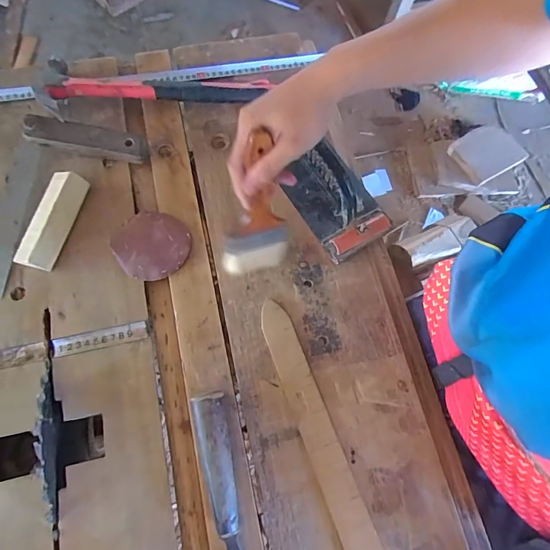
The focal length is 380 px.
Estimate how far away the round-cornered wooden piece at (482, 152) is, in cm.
155.4
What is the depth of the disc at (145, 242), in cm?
49.3
